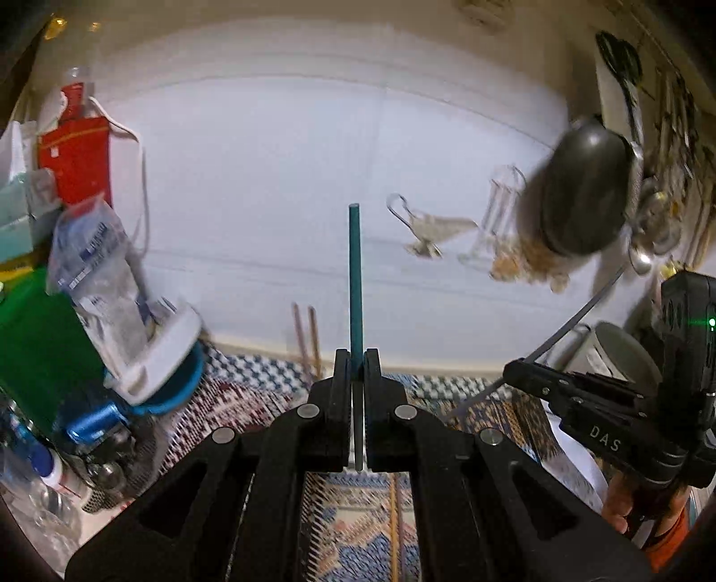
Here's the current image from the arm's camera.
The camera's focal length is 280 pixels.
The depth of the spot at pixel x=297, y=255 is 38 cm.
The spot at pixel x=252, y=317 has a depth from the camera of 44 cm.
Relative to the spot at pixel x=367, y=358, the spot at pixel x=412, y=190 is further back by 22 cm.
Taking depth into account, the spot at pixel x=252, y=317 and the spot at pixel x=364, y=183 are 28 cm apart.
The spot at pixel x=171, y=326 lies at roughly 29 cm from the camera.
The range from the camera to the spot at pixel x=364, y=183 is 33 cm.
